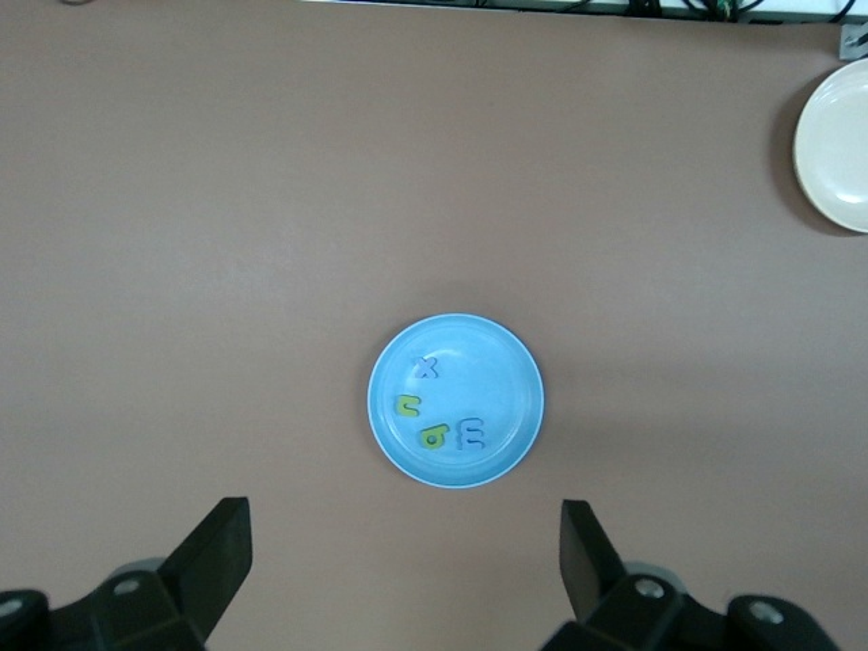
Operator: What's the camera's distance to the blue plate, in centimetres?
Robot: 61.6 cm
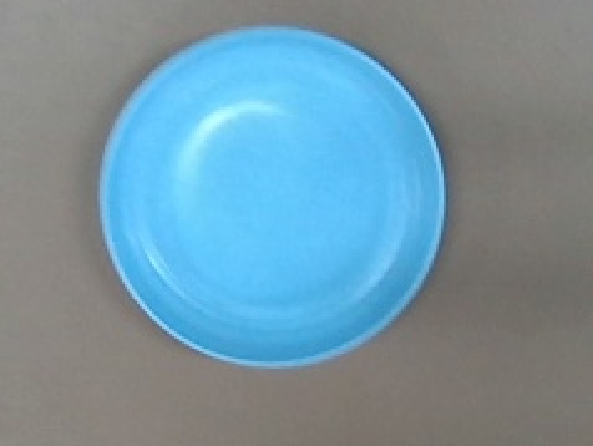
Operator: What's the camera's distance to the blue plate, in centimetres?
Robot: 58.4 cm
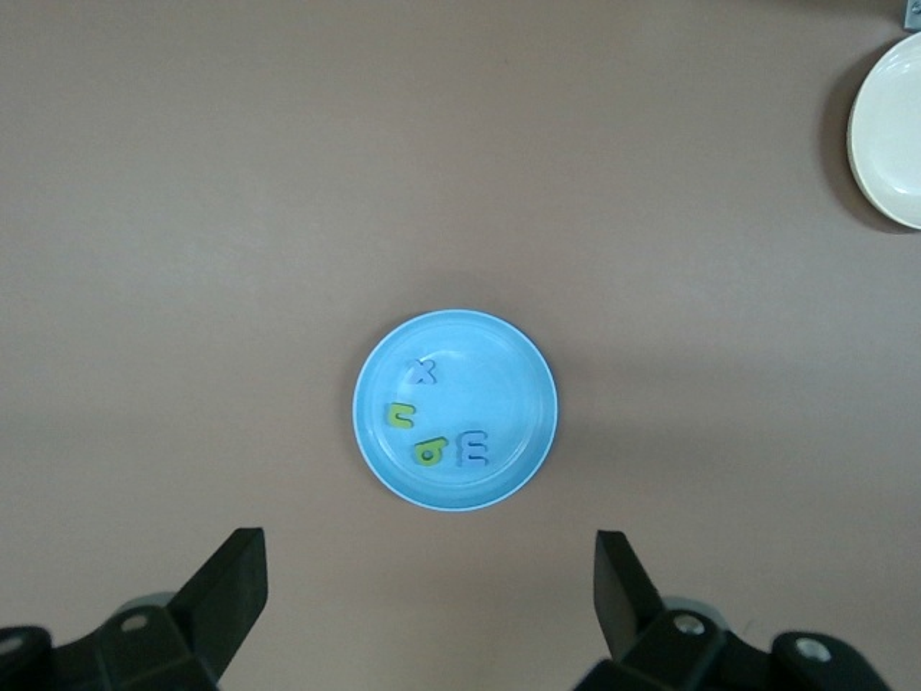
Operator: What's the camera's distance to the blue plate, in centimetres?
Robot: 56.4 cm
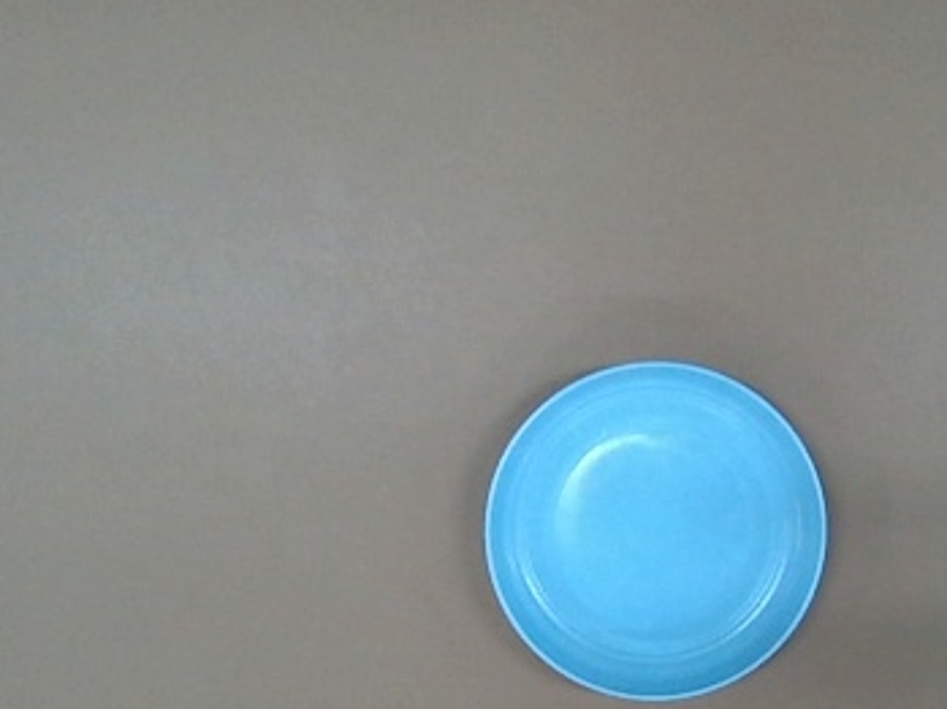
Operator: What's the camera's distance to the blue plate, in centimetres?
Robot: 63.4 cm
